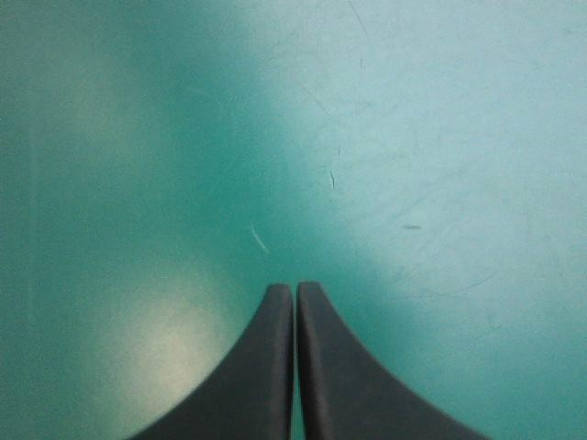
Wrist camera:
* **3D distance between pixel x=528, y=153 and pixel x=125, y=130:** 232 mm
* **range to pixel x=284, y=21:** 274 mm
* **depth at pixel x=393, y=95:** 258 mm
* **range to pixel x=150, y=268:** 265 mm
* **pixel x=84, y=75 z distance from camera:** 289 mm
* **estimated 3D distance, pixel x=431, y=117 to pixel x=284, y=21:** 104 mm
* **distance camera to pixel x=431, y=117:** 254 mm
